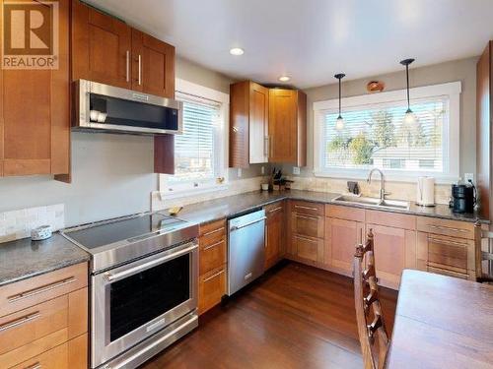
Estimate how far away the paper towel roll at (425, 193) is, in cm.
288.1
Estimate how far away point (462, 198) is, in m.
2.537
